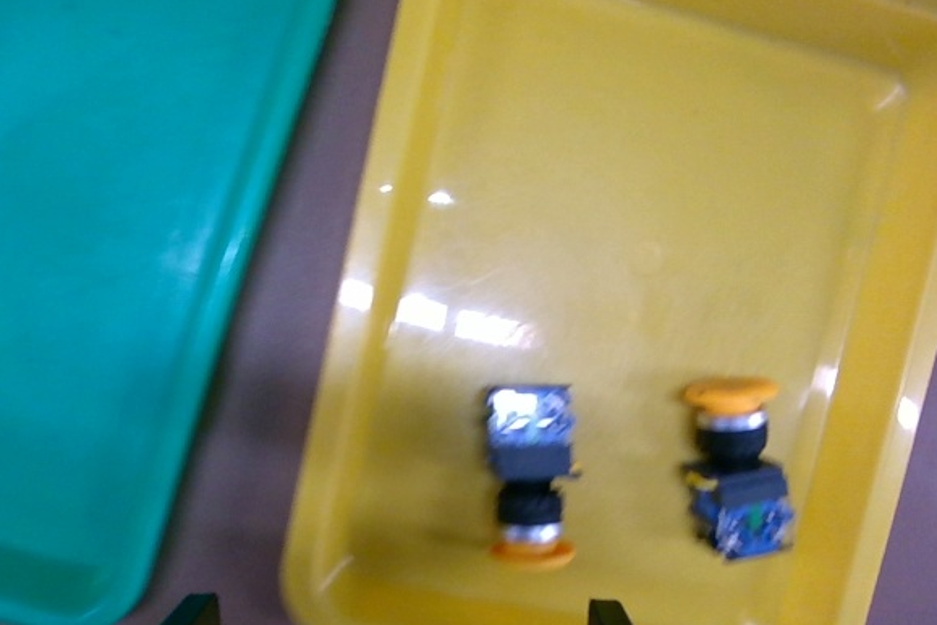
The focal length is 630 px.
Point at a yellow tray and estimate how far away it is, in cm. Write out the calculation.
Location: (884, 256)
Opposite edges: (346, 270), (925, 392)
Size in the image = √((925 − 346)² + (392 − 270)²) = 592 px
Physical size ≈ 26.5 cm
Distance = focal length × physical size / size in the image = 630 × 26.5 / 592 = 28.2 cm
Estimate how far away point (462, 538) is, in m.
0.292
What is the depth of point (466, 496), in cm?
29.1
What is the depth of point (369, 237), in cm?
25.0
